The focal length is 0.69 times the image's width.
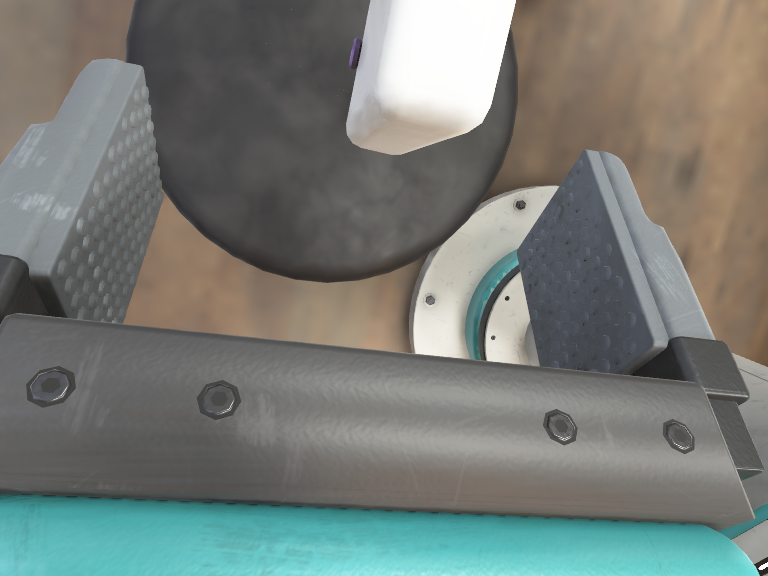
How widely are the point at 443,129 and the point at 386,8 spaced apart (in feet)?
0.147

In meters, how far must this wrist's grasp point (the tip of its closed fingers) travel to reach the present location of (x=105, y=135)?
0.057

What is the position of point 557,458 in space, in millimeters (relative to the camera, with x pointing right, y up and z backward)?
(22, -21, -67)

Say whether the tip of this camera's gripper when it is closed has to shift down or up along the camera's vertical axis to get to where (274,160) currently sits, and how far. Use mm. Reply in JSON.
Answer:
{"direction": "up", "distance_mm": 77}

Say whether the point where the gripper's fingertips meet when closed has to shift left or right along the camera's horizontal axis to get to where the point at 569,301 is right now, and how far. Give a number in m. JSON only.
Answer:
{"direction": "right", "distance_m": 0.047}

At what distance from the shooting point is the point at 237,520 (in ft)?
0.182

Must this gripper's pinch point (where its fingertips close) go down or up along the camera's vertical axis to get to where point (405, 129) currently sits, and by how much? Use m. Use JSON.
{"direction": "up", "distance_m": 0.035}

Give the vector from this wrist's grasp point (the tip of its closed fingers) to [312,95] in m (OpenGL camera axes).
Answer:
(-0.053, 0.128, -0.303)

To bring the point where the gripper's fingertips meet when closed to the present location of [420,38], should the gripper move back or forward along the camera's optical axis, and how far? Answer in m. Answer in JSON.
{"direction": "forward", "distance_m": 0.047}

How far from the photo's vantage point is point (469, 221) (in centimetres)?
99.5

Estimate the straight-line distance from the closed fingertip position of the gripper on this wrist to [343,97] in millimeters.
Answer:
334

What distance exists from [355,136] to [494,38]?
134 mm

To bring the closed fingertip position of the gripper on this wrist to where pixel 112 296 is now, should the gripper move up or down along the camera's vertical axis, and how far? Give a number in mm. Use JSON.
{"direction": "down", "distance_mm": 29}

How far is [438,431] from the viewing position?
0.066 meters

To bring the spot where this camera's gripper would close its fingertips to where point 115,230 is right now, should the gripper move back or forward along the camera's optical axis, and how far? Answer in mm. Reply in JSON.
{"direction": "back", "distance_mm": 28}

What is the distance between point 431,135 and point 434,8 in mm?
49

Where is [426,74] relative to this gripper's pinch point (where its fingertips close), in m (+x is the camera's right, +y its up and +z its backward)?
(0.019, 0.044, -0.049)

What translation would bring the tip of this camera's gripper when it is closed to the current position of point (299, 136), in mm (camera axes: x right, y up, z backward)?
(-64, 97, -308)

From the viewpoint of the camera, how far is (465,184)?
0.462 meters

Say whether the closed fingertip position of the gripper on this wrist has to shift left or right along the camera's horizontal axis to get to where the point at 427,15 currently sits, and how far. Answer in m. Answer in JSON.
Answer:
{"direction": "right", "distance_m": 0.019}
